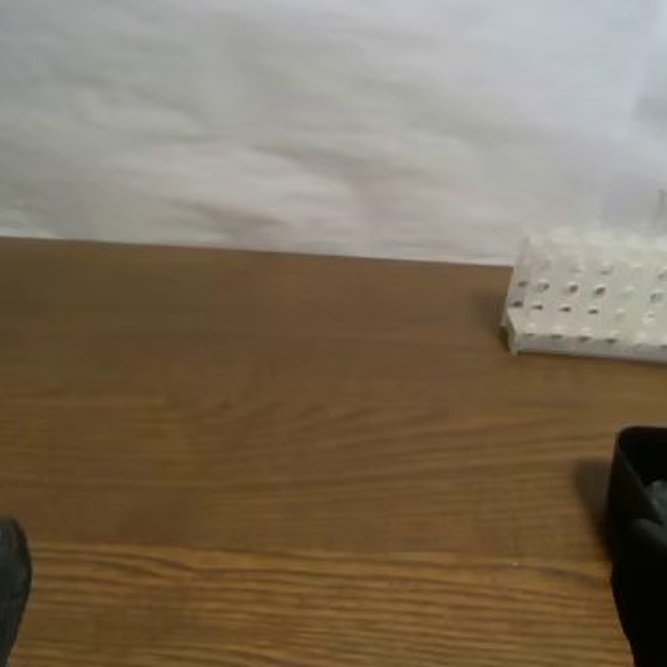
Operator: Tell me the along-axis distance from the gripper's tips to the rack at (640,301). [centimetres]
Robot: Approx. 35.8 centimetres.
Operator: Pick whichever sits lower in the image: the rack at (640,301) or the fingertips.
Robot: The fingertips.
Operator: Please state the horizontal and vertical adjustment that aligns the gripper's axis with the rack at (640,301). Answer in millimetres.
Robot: Right: 237 millimetres, down: 105 millimetres.
